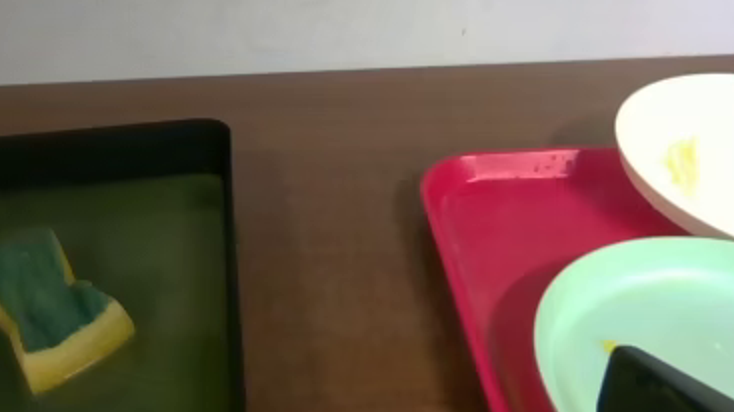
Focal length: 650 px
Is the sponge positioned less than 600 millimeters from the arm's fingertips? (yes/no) Yes
